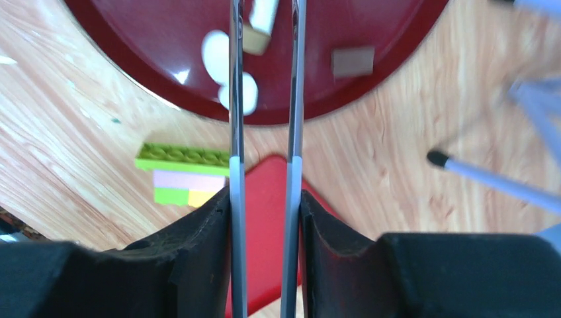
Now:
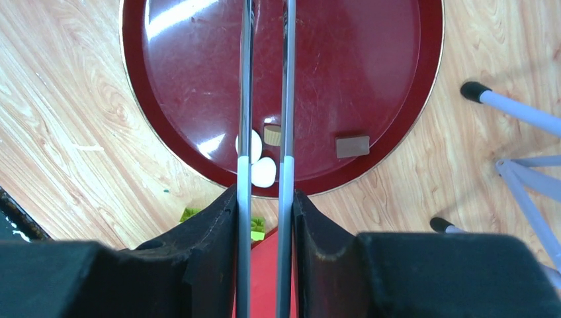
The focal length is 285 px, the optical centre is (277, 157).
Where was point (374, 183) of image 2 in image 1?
[371, 110]
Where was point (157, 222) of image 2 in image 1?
[108, 161]
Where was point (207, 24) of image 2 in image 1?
out of view
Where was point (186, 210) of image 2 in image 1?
[145, 145]
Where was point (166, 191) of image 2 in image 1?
[115, 120]
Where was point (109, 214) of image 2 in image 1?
[42, 151]
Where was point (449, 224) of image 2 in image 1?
[447, 158]
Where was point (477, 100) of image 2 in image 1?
[510, 4]
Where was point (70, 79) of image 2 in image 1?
out of view
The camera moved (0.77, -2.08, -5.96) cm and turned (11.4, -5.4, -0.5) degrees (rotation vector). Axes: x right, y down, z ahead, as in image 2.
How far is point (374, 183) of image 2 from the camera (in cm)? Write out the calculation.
Same point in image 1: (371, 110)
Lens distortion: small
With the camera's turn undone = (371, 110) rotated by (-11.4, 5.4, 0.5) degrees = (401, 167)
Shift in x = 401 − 374 = 27 px
Pixels from centre = 401 − 277 = 124 px
Depth = (focal length × move right − pixels from centre × move ahead) ÷ shift = (285 × 0.77 − 124 × (-5.96)) ÷ 27 = (219.45 − (-739.04)) ÷ 27 = 958.49 ÷ 27 = 35.5 cm
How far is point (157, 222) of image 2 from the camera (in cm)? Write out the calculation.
Same point in image 1: (108, 161)
Lens distortion: small
With the camera's turn undone = (108, 161) rotated by (-11.4, 5.4, 0.5) degrees = (139, 216)
Shift in x = 139 − 157 = -18 px
Pixels from centre = 139 − 277 = -138 px
Depth = (focal length × move right − pixels from centre × move ahead) ÷ shift = (285 × 0.77 − (-138) × (-5.96)) ÷ (-18) = (219.45 − 822.48) ÷ (-18) = -603.03 ÷ (-18) = 33.5 cm
